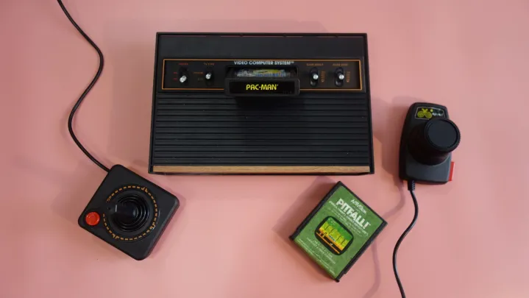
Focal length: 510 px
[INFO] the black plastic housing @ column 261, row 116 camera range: 63 cm
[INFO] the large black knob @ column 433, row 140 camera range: 60 cm
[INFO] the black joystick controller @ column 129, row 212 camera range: 61 cm
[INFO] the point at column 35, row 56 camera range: 69 cm
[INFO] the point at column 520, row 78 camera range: 69 cm
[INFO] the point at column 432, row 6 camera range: 70 cm
